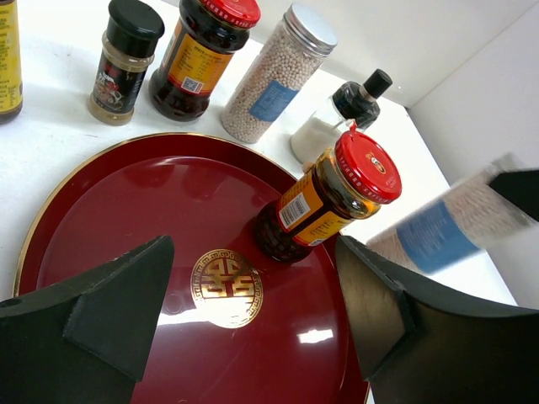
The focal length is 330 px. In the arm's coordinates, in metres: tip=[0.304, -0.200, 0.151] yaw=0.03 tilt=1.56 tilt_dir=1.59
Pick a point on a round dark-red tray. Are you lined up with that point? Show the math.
Round dark-red tray: at (194, 188)
Going straight down, the gripper lands at: (157, 326)
Offset right in the image ≈ 0.008 m
Offset up in the image ≈ 0.133 m
Image right, in the arm's axes = (cos(yaw), sin(yaw)) = (cos(0.03), sin(0.03)) = (1.000, 0.030)
Image up, in the arm's axes = (-sin(yaw), cos(yaw)) = (-0.030, 1.000)
Move = offset right · image right + offset up · image up = 0.008 · (1.000, 0.030) + 0.133 · (-0.030, 1.000) = (0.004, 0.133) m
Goal = tip + move = (0.304, -0.200) + (0.004, 0.133) = (0.308, -0.067) m
Distance to move = √(0.004² + 0.133²) = 0.133 m
Lined up (within 0.02 m)? 0.133 ≥ 0.02, so no
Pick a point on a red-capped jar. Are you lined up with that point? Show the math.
Red-capped jar: at (354, 178)
Going straight down, the gripper lands at: (157, 326)
Offset right in the image ≈ 0.081 m
Offset up in the image ≈ 0.081 m
Image right, in the arm's axes = (cos(yaw), sin(yaw)) = (cos(0.03), sin(0.03)) = (1.000, 0.030)
Image up, in the arm's axes = (-sin(yaw), cos(yaw)) = (-0.030, 1.000)
Move = offset right · image right + offset up · image up = 0.081 · (1.000, 0.030) + 0.081 · (-0.030, 1.000) = (0.079, 0.083) m
Goal = tip + move = (0.304, -0.200) + (0.079, 0.083) = (0.383, -0.117) m
Distance to move = √(0.079² + 0.083²) = 0.115 m
Lined up (within 0.02 m)? 0.115 ≥ 0.02, so no
